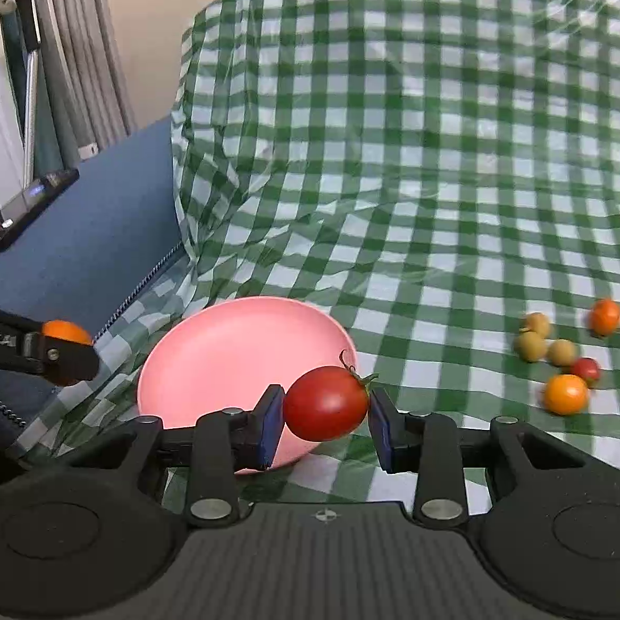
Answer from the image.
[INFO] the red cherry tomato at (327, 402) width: 2.8 centimetres
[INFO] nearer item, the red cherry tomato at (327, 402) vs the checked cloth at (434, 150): The red cherry tomato
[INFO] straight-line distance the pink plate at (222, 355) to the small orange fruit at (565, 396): 31.7 centimetres
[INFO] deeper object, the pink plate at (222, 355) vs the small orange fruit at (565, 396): The pink plate
